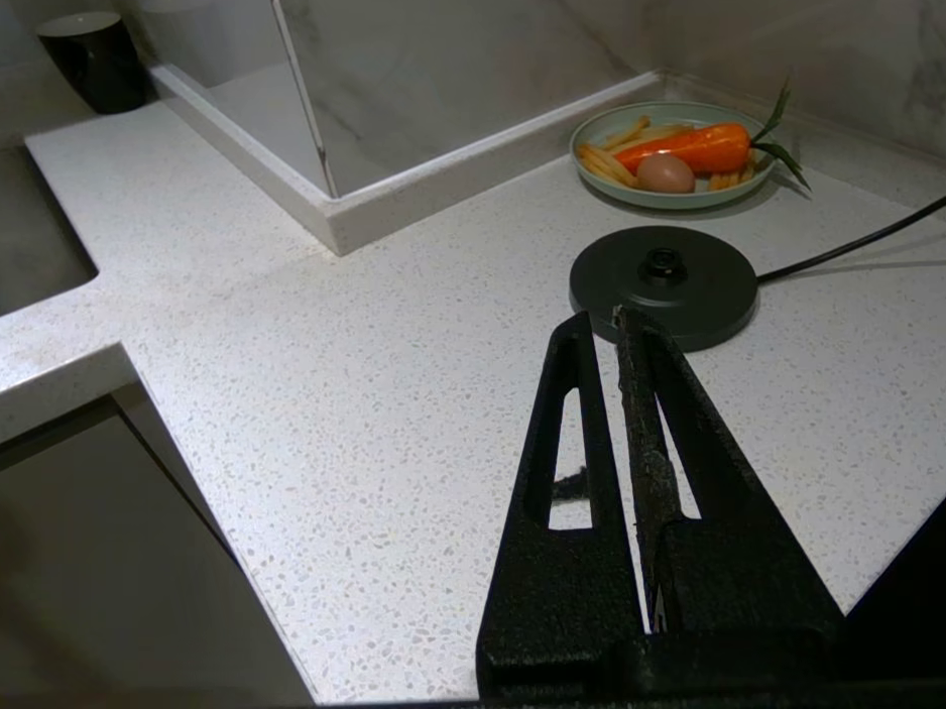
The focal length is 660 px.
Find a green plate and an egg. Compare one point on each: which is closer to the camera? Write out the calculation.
Green plate: pixel (672, 112), depth ≈ 65.5 cm
Egg: pixel (667, 175), depth ≈ 56.2 cm
Depths: 56.2 < 65.5
Answer: egg
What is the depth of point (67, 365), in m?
0.471
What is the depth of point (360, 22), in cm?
47.9
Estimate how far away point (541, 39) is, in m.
0.596
